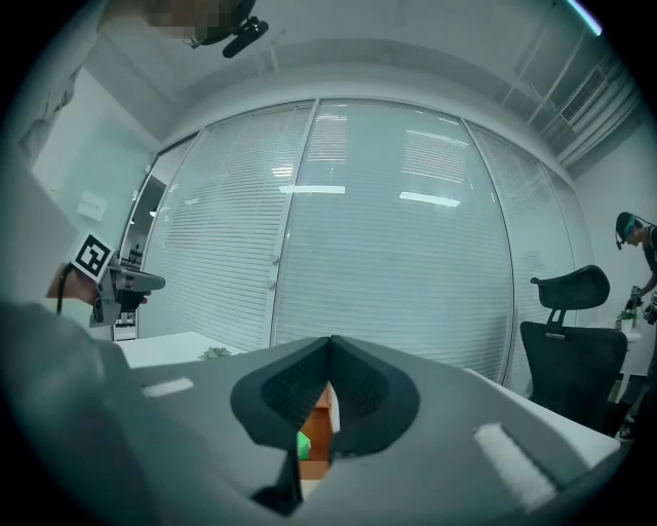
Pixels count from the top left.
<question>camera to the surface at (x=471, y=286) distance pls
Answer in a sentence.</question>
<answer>The range from the camera to the surface at (x=471, y=286) is 494 mm.</answer>
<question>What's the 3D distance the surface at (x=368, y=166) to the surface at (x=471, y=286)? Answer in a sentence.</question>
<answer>From the surface at (x=368, y=166) to the surface at (x=471, y=286) it is 684 mm.</answer>
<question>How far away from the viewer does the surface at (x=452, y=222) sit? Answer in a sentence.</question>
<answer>The camera sees the surface at (x=452, y=222) at a depth of 554 mm.</answer>
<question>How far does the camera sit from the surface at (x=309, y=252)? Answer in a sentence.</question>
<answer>Measured from the camera, the surface at (x=309, y=252) is 584 mm away.</answer>
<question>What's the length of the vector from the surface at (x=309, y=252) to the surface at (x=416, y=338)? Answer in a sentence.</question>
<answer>As the crow flies, the surface at (x=309, y=252) to the surface at (x=416, y=338) is 510 mm.</answer>
